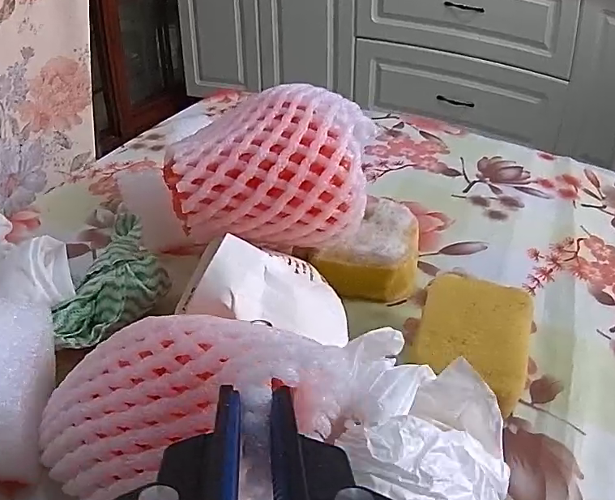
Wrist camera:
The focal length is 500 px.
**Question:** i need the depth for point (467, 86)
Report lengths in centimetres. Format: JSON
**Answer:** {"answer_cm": 153.2}

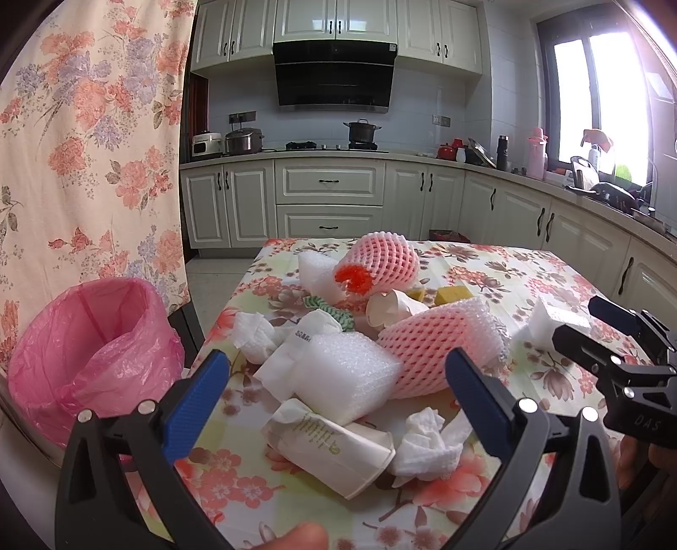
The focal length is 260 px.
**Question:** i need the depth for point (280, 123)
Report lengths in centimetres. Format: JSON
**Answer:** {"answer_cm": 190.1}

